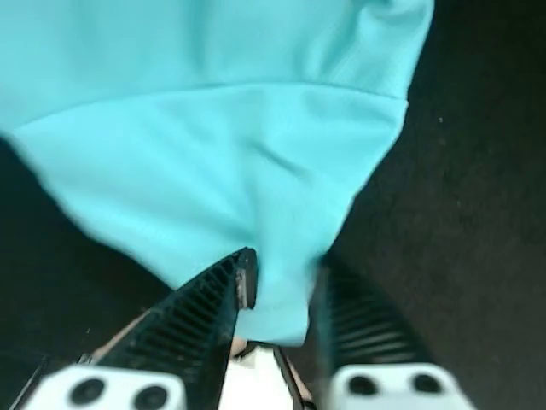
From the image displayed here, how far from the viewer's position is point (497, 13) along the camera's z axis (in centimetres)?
13.8

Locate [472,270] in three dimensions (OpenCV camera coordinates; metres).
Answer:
(0.091, 0.032, 0.189)

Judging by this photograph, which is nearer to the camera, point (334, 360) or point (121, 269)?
point (334, 360)

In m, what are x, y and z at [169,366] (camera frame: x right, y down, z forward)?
(-0.025, 0.035, 0.084)

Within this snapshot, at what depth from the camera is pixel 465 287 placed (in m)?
0.194

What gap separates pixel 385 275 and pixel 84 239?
0.153 m

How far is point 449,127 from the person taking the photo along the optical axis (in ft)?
0.519

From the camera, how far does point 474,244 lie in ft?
0.600

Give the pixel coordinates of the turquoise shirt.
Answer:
(230, 155)

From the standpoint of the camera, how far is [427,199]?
17.3cm

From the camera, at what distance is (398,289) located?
19.7cm

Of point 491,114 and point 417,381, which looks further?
point 491,114

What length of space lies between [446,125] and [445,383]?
112 millimetres

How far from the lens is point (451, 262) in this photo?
0.616 feet

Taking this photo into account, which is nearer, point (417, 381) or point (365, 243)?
point (417, 381)

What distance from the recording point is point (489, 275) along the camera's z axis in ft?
0.625

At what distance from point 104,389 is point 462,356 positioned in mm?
202

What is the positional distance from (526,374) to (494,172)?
0.436ft
